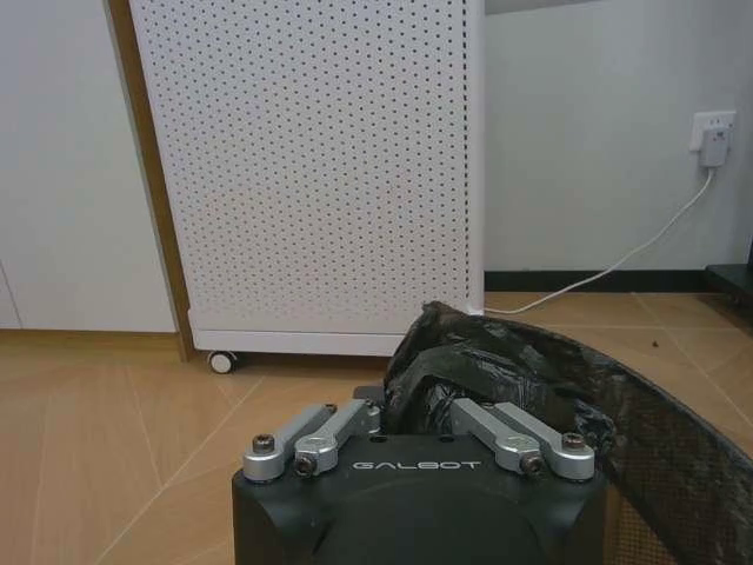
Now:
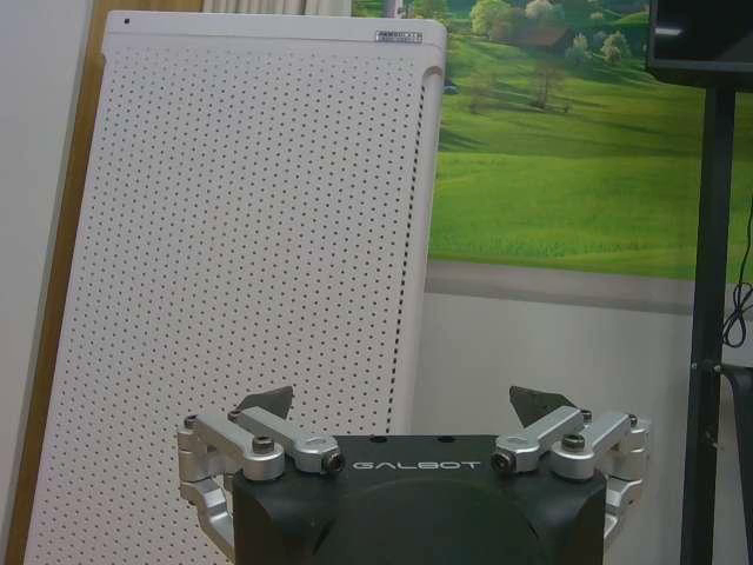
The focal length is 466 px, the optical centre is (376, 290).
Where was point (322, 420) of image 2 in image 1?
[403, 119]
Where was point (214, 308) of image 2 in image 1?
[279, 31]
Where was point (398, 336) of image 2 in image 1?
[465, 16]
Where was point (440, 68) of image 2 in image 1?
out of view
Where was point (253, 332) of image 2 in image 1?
[321, 46]
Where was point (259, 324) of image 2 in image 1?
[325, 36]
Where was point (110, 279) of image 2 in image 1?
[173, 25]
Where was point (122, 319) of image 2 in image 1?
[198, 63]
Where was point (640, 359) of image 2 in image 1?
[732, 41]
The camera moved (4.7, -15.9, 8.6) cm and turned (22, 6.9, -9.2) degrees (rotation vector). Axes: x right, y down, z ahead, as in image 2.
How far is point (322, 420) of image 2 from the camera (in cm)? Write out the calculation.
Match in image 1: (403, 119)
Lens distortion: small
Corrected for the turn = (403, 119) rotated by (-22, -6.9, 9.2) degrees = (358, 306)
Shift in y = 306 − 420 = -114 px
Pixels from centre = 306 − 290 = 16 px
Depth = (focal length × move down − pixels from centre × move ahead) ÷ shift = (466 × (-15.9) − 16 × 8.6) ÷ (-114) = (-7409.4 − 137.6) ÷ (-114) = -7547 ÷ (-114) = 66.2 cm
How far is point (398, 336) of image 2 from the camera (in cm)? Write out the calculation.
Match in image 1: (465, 16)
Lens distortion: small
Corrected for the turn = (465, 16) rotated by (-22, -6.9, 9.2) degrees = (423, 233)
Shift in y = 233 − 336 = -103 px
Pixels from centre = 233 − 290 = -57 px
Depth = (focal length × move down − pixels from centre × move ahead) ÷ shift = (466 × (-15.9) − (-57) × 8.6) ÷ (-103) = (-7409.4 − (-490.2)) ÷ (-103) = -6919.2 ÷ (-103) = 67.2 cm
